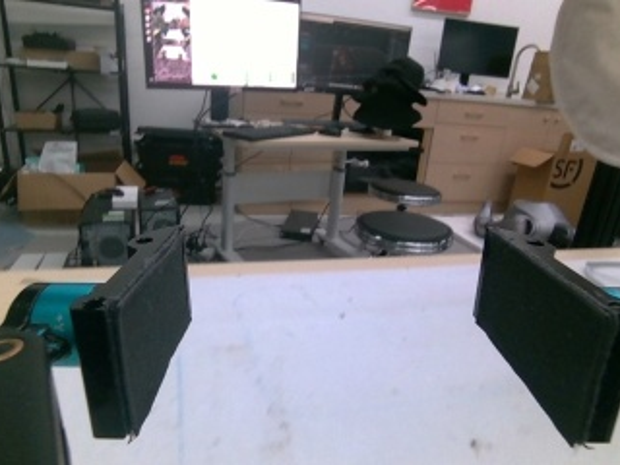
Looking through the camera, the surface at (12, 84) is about 257.7 centimeters away.
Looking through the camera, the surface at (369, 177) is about 277.3 centimeters away.
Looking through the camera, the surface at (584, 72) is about 38.3 centimeters away.
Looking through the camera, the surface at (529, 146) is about 306.8 centimeters away.
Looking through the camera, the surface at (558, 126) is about 307.9 centimeters away.
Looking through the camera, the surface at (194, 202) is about 272.3 centimeters away.
